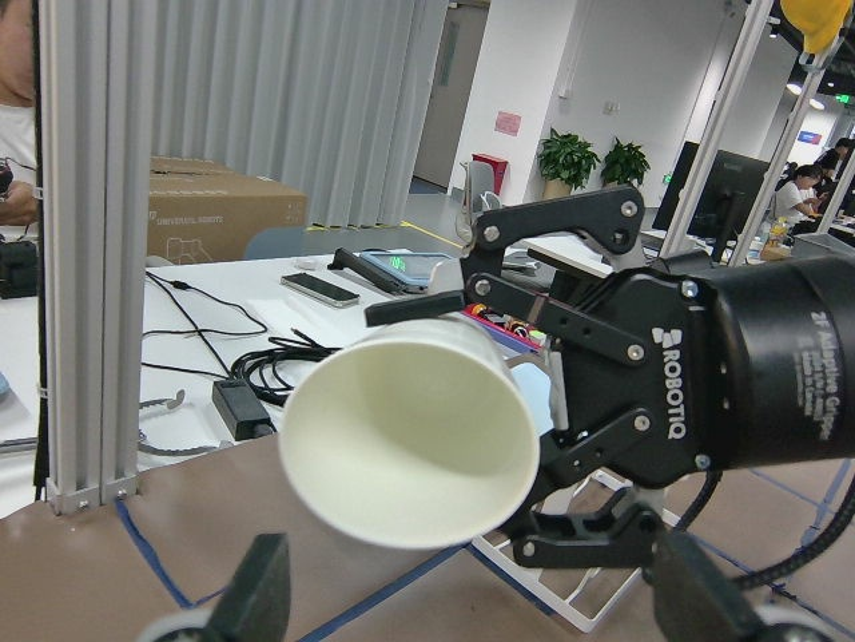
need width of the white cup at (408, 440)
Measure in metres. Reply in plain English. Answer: The white cup at (408, 440) is approximately 0.079 metres in width.
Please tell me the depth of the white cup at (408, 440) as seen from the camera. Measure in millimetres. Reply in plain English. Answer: The distance from the camera to the white cup at (408, 440) is 237 millimetres.
